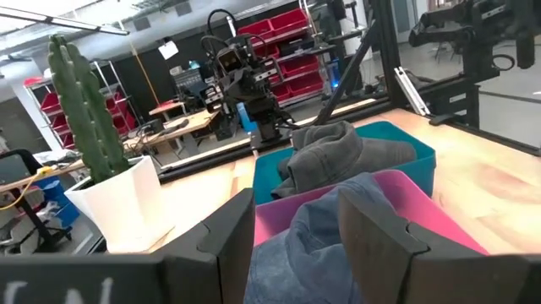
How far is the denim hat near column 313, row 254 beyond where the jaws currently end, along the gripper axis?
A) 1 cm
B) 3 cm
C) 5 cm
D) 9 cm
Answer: D
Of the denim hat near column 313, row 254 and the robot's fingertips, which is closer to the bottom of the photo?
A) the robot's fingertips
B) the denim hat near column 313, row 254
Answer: B
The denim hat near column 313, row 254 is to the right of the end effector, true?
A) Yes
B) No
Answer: A
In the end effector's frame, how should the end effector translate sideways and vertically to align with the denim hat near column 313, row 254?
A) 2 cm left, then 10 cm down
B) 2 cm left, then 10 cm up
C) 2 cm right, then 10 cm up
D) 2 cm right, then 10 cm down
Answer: D
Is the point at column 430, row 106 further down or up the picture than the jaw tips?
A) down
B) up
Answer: B
